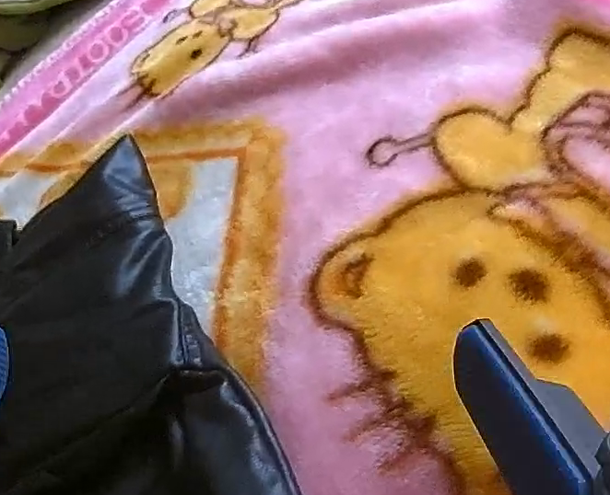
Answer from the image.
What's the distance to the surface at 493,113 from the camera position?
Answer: about 26.0 cm
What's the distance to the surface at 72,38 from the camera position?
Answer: about 67.7 cm
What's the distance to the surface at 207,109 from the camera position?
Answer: about 38.8 cm
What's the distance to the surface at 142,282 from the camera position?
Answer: about 27.7 cm
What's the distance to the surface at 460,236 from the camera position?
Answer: about 23.2 cm
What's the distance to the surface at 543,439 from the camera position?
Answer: about 8.2 cm
